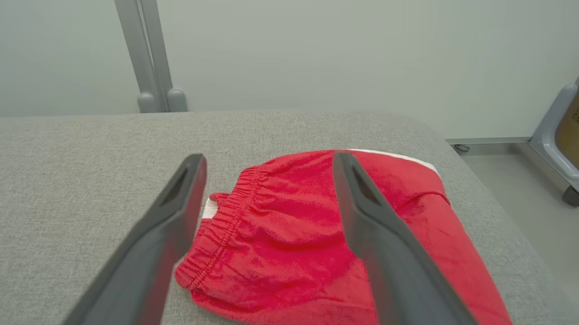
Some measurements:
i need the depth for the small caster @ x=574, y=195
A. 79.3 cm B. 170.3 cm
A.
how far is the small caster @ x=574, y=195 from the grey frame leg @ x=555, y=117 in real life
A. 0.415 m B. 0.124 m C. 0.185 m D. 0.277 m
C.
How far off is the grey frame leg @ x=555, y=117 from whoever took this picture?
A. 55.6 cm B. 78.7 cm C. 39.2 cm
B.
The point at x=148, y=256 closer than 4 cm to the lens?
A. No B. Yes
A.
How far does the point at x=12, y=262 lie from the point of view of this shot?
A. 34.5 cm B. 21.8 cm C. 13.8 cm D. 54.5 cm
B.
